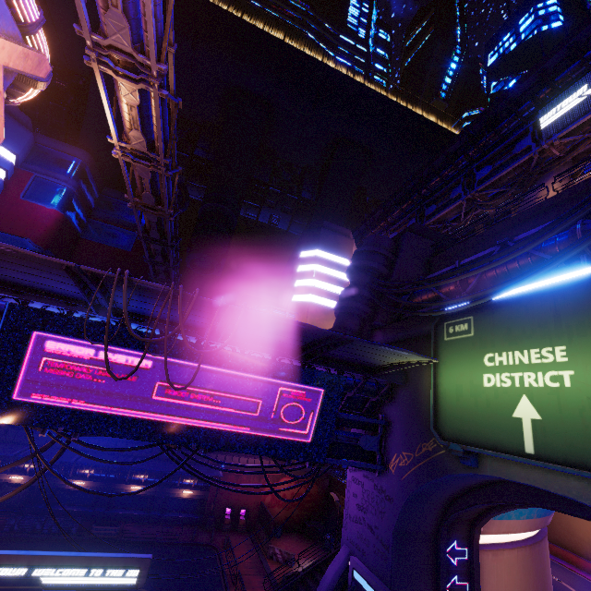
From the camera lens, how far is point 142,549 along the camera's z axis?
2477 centimetres

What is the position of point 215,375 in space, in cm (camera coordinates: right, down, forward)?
(-348, 348, 1287)

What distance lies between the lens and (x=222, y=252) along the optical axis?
55094mm

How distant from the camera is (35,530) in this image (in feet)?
79.8

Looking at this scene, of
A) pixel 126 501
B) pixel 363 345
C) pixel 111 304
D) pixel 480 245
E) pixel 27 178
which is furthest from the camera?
pixel 27 178

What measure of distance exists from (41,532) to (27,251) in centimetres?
2980

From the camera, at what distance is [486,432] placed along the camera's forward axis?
417 inches

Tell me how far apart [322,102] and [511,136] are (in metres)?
41.1

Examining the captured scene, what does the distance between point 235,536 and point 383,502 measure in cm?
2233

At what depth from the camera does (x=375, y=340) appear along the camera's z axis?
63.1 ft

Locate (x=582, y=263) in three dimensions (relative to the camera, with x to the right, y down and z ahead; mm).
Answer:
(9567, -1063, 9859)

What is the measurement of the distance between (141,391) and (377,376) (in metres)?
11.1

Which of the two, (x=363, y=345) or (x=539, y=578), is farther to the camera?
(x=539, y=578)

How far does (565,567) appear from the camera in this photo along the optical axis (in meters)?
37.6

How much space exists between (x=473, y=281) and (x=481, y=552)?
14913mm

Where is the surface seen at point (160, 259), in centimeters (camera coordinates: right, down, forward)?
(-1271, -343, 2777)

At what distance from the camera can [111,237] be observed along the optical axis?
4669cm

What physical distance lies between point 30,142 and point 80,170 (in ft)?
19.6

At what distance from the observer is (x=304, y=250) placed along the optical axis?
47656 mm

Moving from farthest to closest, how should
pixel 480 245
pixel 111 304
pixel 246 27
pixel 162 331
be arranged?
pixel 246 27
pixel 480 245
pixel 162 331
pixel 111 304

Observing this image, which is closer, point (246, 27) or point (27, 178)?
point (27, 178)

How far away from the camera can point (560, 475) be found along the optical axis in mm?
8836
